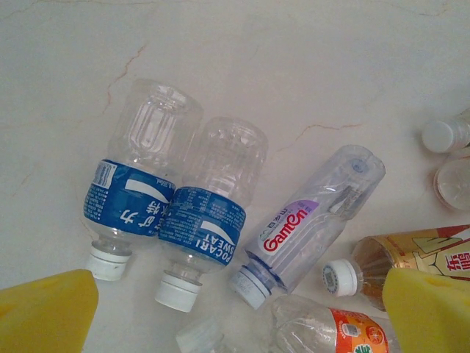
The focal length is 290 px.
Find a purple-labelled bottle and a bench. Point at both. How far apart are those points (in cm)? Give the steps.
Purple-labelled bottle: at (308, 221), depth: about 24.1 cm
Bench: at (294, 59), depth: about 36.1 cm
Difference in the image plane: about 18.4 cm
Depth difference = 36.1 - 24.1 = 12.0 cm
Distance = sqrt(difference in the image plane^2 + depth difference^2) = sqrt(18.4^2 + 12.0^2) = 22.0 cm
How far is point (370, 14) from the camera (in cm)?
41.6
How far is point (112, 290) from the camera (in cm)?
24.3
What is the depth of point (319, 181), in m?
0.271
